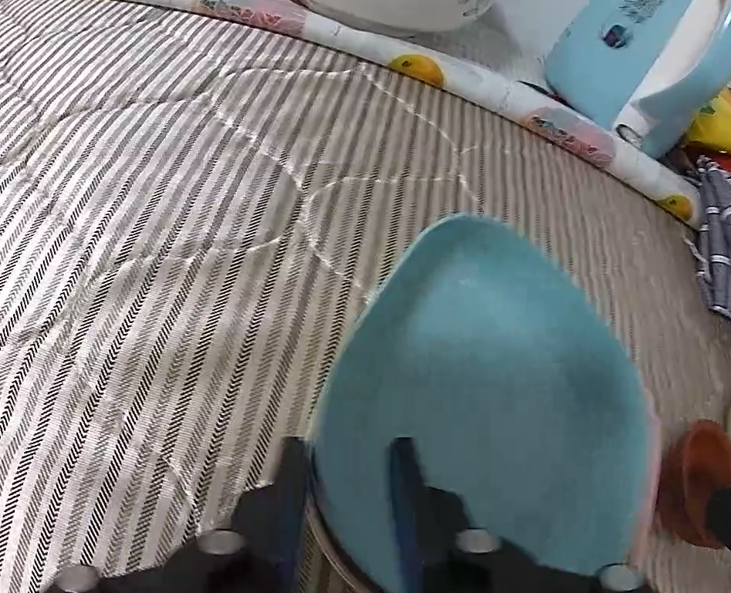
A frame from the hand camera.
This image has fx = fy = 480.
Operator: which is nearer, the teal square plate at [478, 382] or the spot at pixel [170, 5]
Robot: The teal square plate at [478, 382], I think.
Operator: How far into the scene is the spot at pixel [539, 547], counting from the camera?
Robot: 133mm.
Operator: farther from camera: the spot at pixel [360, 151] or the spot at pixel [123, 331]?
Robot: It would be the spot at pixel [360, 151].
Operator: How far is the teal square plate at [478, 382] to the spot at pixel [360, 151]?
Robot: That's roughly 154mm.
Operator: Depth comparison between the spot at pixel [18, 456] and the spot at pixel [632, 136]: which is farther?
Robot: The spot at pixel [632, 136] lies farther out.
Operator: Depth reading at the spot at pixel [729, 498]?
Robot: Close to 119mm.
Operator: Tell me how far it is between the spot at pixel [123, 331] and the spot at pixel [729, 498].
Robot: It comes to 233mm.
